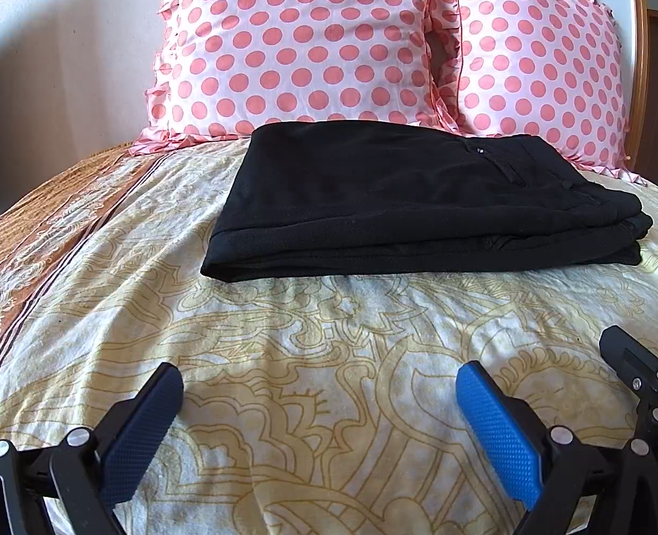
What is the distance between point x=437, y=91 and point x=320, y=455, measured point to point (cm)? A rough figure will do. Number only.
54
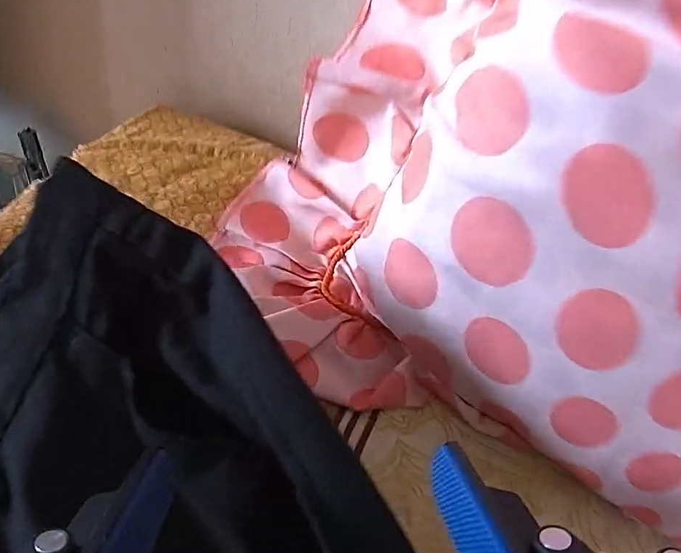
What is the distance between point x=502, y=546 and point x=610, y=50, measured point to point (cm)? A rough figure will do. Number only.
13
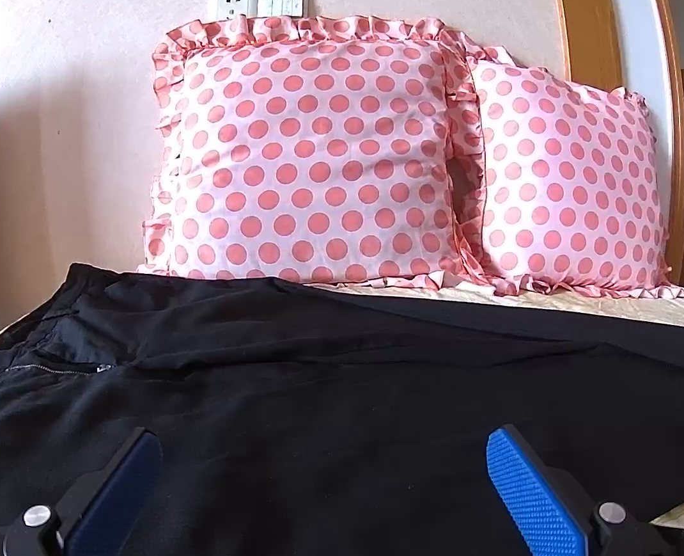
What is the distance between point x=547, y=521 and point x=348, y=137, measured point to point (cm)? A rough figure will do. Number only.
53
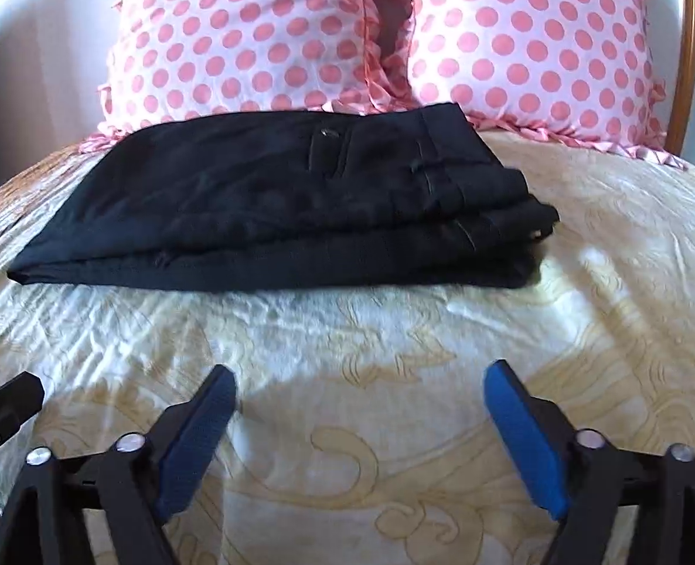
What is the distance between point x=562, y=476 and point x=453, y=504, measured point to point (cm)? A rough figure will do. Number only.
4
